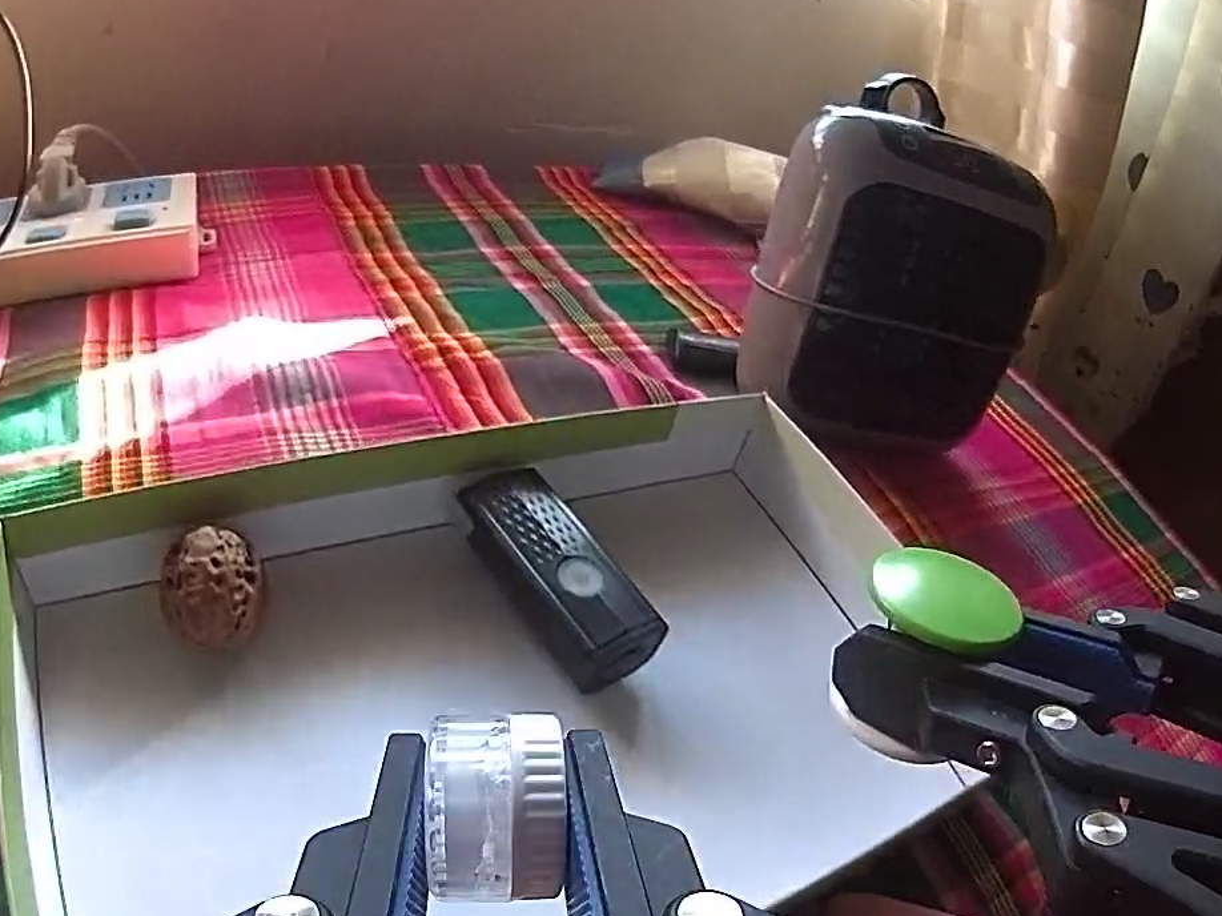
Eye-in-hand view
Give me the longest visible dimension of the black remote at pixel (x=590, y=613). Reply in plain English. Maybe 0.067 metres.
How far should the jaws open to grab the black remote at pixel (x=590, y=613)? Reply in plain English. About 0.028 metres, judging by the image.
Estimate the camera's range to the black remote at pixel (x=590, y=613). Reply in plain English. 0.202 metres, roughly.
